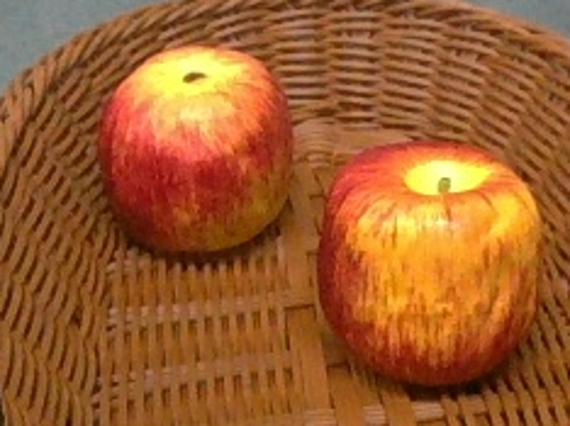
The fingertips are 5.9 in off the table.
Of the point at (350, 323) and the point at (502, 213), the point at (502, 213) is higher.
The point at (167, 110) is 2.8 in above the table.
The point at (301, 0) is 2.6 in above the table.
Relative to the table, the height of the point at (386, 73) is 1.6 in.
